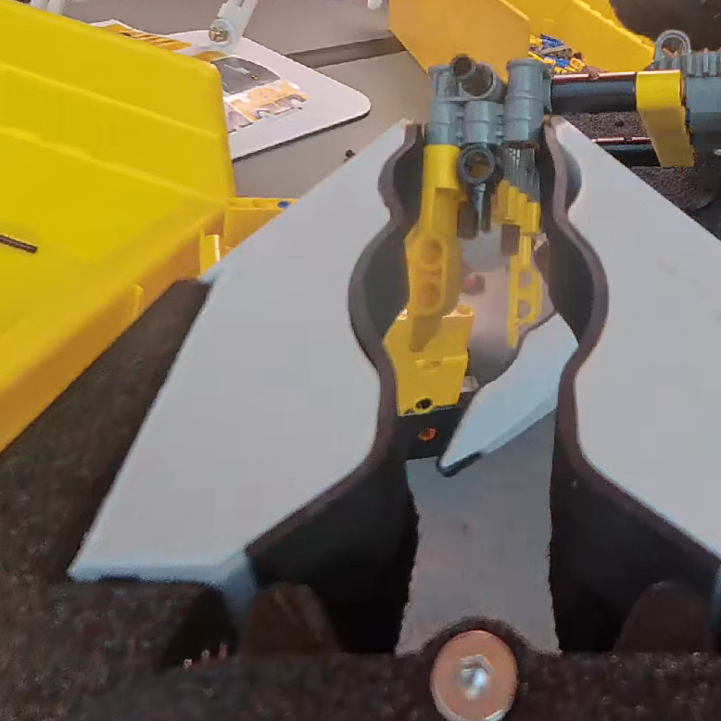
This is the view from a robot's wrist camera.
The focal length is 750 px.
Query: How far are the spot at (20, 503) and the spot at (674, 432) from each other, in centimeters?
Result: 6 centimetres
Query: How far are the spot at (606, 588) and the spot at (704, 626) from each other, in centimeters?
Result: 2 centimetres
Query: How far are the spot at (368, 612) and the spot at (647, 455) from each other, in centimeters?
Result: 17 centimetres
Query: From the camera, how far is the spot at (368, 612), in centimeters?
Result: 23 centimetres
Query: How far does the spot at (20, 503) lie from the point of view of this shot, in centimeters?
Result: 8 centimetres
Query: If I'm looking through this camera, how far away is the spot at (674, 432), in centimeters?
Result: 7 centimetres
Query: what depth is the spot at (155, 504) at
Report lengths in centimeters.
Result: 8 centimetres
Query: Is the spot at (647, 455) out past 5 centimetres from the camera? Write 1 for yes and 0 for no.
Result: 1
